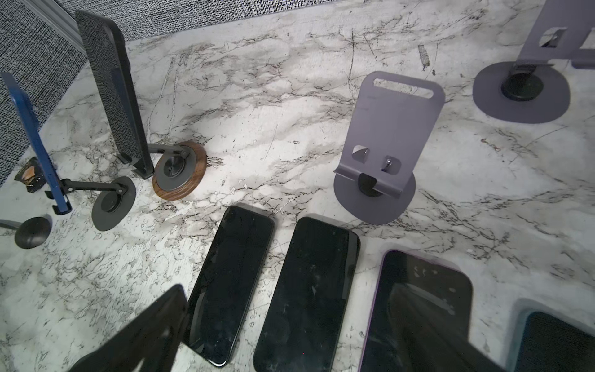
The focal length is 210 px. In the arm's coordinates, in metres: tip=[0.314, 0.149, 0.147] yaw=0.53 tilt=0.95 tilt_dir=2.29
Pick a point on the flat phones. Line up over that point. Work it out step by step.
Flat phones: pixel (309, 290)
Spot straight below the gripper: (325, 297)
Offset right in the image ≈ -0.015 m
Offset up in the image ≈ 0.006 m
Image right, in the arm's axes = (cos(yaw), sin(yaw)) = (cos(0.53), sin(0.53)) = (0.863, 0.506)
Image up, in the arm's axes = (-sin(yaw), cos(yaw)) = (-0.506, 0.863)
Move = offset right × image right + offset up × image up = -0.015 × (0.863, 0.506) + 0.006 × (-0.506, 0.863) = (-0.016, -0.002) m
Target = tip + move = (0.314, 0.149) + (-0.016, -0.002) = (0.298, 0.147) m
Distance to move = √((-0.016)² + (-0.002)²) = 0.016 m
Lined up already (within 0.02 m)? 0.016 < 0.02, so yes
